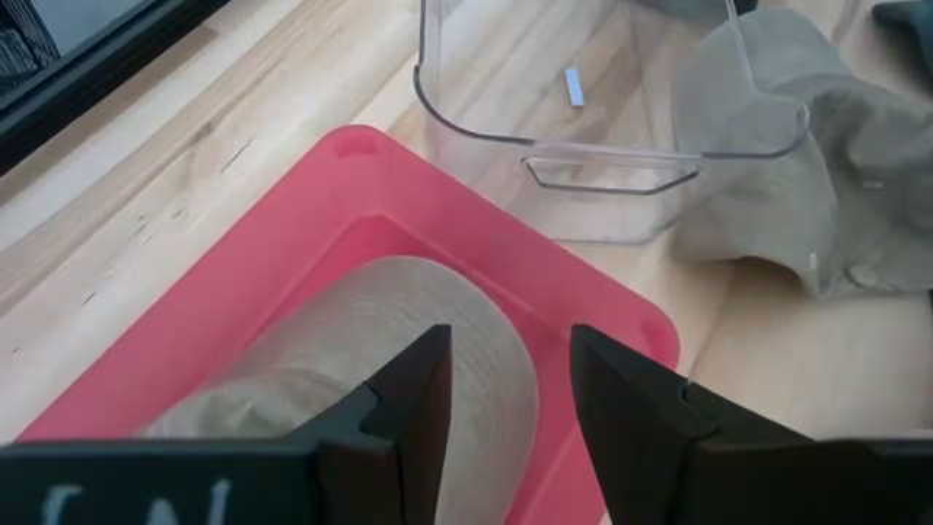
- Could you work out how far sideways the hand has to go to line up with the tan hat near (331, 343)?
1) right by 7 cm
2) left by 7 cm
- 2)
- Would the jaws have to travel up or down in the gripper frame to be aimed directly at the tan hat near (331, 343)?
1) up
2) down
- 2)
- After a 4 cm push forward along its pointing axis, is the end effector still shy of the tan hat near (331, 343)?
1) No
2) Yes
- 2)
